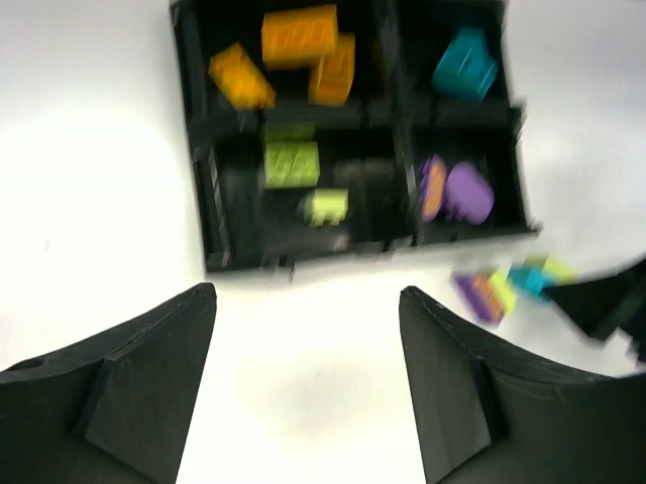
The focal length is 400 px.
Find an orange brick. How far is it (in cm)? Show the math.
Pixel: (299, 35)
Endpoints: (263, 42), (337, 33)
Size in pixels = √((337 - 263)² + (42 - 33)²) = 75 px
Actual size ≈ 6.5 cm
Distance = focal length × actual size / size in pixels = 400 × 6.5 / 75 = 34.7 cm
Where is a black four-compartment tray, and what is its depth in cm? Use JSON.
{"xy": [394, 123], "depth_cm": 33.8}
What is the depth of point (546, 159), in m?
0.488
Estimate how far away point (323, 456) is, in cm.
38.1
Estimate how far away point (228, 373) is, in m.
0.360
